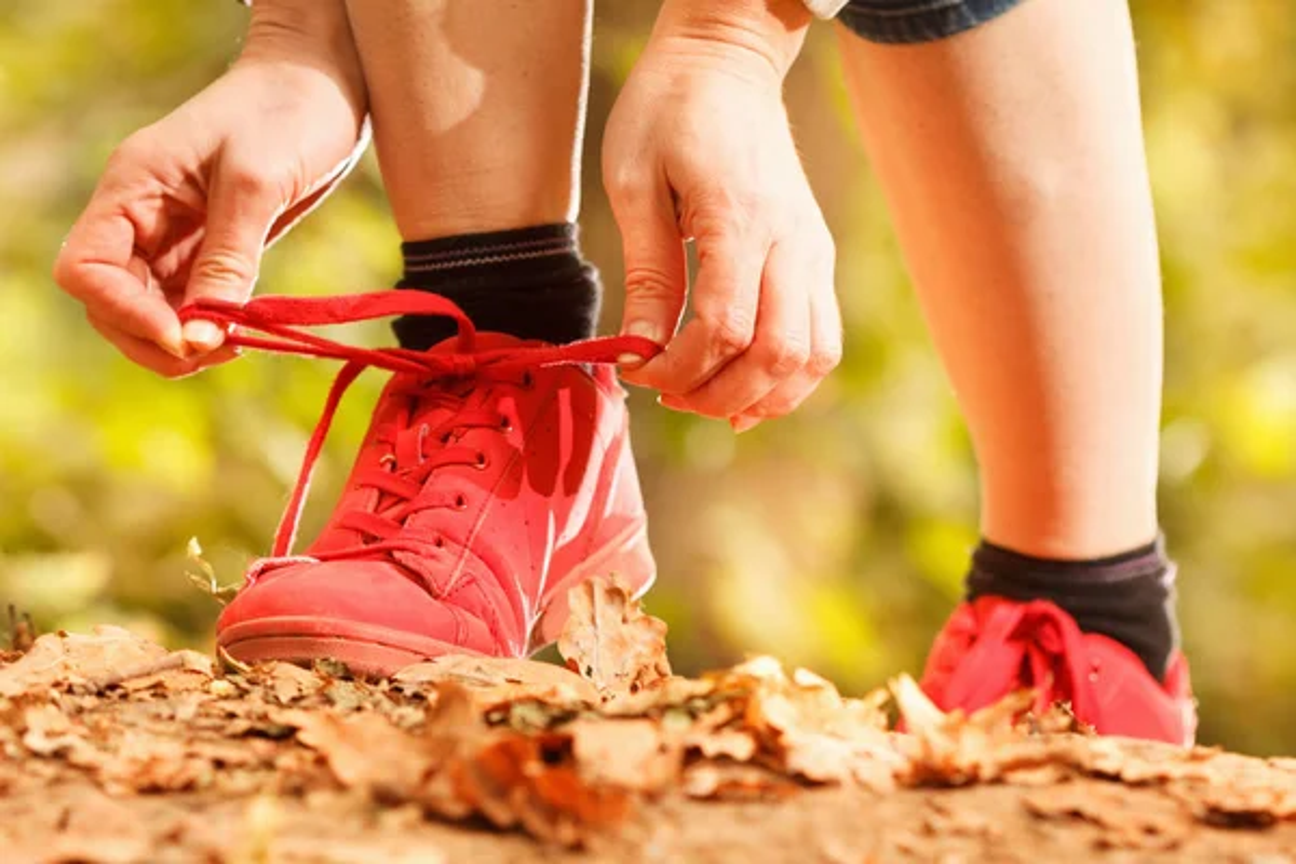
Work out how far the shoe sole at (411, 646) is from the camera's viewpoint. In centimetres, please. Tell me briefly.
About 78.4cm.
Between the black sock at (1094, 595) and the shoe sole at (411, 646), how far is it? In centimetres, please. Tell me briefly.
About 31.6cm.
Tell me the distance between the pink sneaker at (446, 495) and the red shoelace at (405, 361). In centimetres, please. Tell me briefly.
Roughly 5.6cm.
